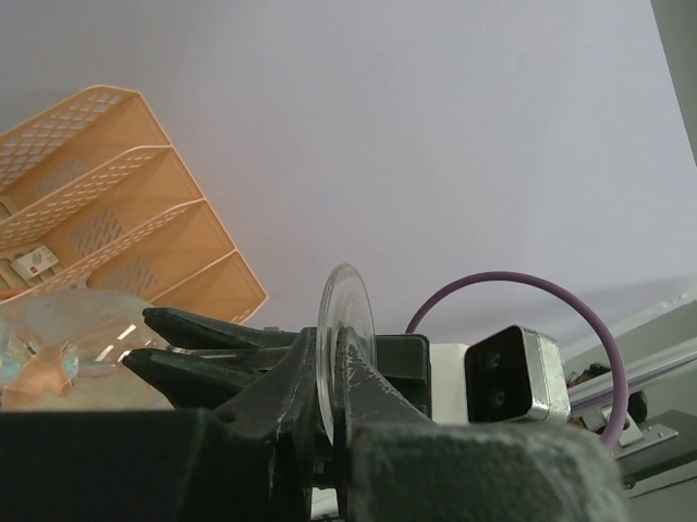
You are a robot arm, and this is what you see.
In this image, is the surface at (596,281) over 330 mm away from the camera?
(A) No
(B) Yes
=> (B) Yes
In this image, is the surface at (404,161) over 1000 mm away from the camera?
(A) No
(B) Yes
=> (A) No
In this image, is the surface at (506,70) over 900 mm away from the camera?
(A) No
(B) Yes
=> (A) No
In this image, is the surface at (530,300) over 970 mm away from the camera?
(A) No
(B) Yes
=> (A) No
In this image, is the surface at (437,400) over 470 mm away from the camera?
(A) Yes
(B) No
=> (B) No
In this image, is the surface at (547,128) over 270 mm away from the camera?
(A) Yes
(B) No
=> (A) Yes
